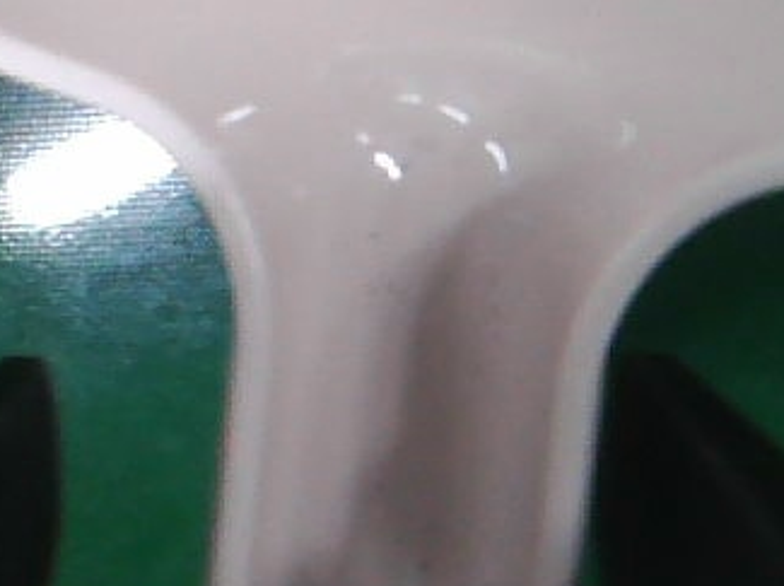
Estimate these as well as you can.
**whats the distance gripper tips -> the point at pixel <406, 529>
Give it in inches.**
0.9 inches away.

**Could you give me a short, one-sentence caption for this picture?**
A blurry close-up of a glossy pale plastic-looking piece with curved edges over a green surface.

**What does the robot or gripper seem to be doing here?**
Hard to tell; perhaps approaching a pale object

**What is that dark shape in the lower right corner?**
Probably one of the gripper's black fingers

